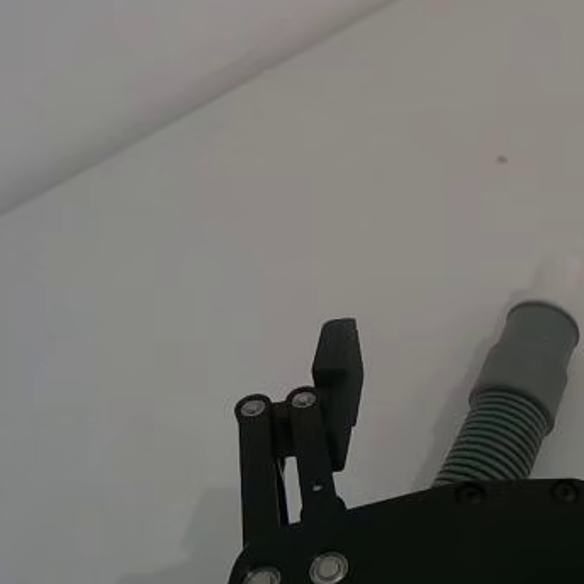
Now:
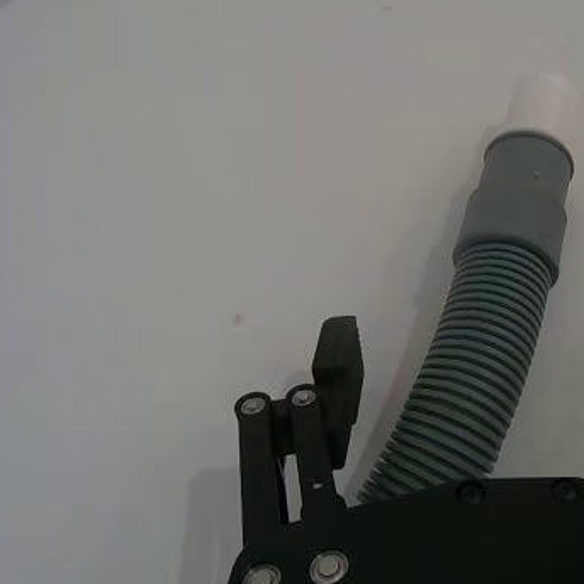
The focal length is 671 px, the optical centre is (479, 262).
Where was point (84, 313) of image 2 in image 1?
[168, 413]
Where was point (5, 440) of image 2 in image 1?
[92, 509]
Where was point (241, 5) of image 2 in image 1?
[329, 178]
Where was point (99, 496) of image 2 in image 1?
[156, 566]
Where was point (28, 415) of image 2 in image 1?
[112, 491]
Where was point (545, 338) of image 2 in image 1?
hidden
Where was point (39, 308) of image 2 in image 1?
[136, 405]
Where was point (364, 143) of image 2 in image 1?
[409, 302]
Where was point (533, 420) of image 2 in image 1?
hidden
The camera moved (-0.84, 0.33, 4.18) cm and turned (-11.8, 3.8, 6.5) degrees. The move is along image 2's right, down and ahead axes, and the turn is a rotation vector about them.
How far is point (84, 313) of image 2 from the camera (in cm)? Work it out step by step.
Same point in image 1: (168, 413)
Lens distortion: small
With the camera's turn undone = (168, 413) rotated by (11.8, -3.8, -6.5) degrees = (134, 312)
Parallax in x = 134 - 84 = 50 px
Pixels from centre = 134 - 479 = -345 px
Depth = (focal length * move right - pixels from centre * move ahead) / parallax = (671 * (-0.84) - (-345) * 4.18) / 50 = (-563.64 - (-1442.1)) / 50 = 878.46 / 50 = 17.6 cm
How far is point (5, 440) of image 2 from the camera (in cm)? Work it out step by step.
Same point in image 1: (92, 509)
Lens distortion: too large to triangulate
Depth ~ 14.7 cm
